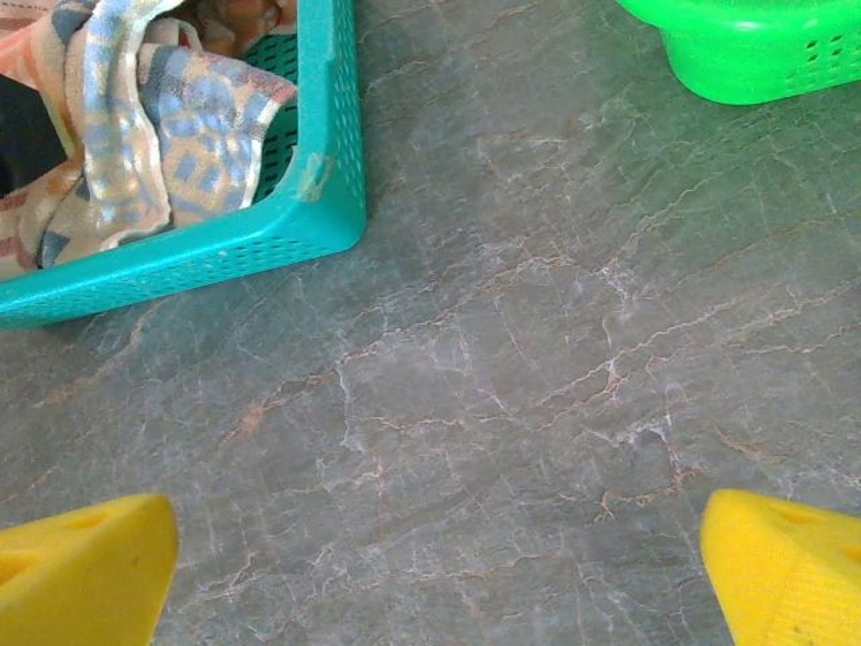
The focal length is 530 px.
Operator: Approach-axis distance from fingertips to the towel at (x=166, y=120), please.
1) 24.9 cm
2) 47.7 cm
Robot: 1
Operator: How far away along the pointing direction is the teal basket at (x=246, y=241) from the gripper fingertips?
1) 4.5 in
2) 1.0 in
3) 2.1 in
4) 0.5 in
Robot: 1
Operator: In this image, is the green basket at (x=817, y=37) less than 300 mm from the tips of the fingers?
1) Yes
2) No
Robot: 1
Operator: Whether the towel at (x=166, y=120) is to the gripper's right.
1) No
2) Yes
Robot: 1
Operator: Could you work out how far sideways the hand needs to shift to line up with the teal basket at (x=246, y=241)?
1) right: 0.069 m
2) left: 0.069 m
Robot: 2
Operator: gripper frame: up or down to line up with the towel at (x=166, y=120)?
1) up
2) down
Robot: 1
